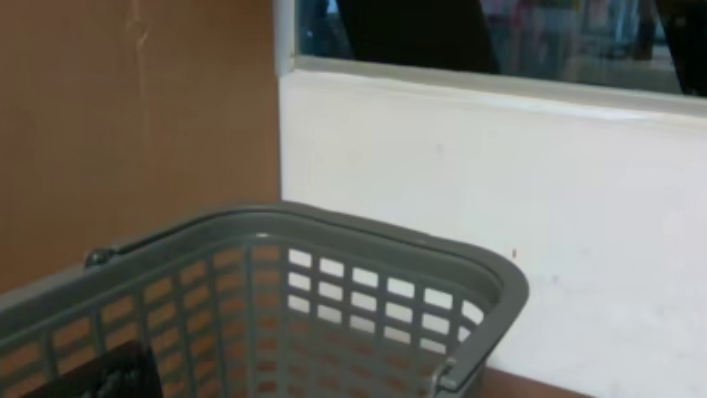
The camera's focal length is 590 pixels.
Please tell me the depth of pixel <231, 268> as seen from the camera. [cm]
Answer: 54.8 cm
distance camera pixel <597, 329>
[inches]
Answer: 26.8 in
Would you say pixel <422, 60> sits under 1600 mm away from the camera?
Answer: yes
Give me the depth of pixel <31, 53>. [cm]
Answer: 52.3 cm
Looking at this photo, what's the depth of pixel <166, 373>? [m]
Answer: 0.505 m
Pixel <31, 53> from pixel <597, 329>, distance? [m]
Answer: 0.641 m
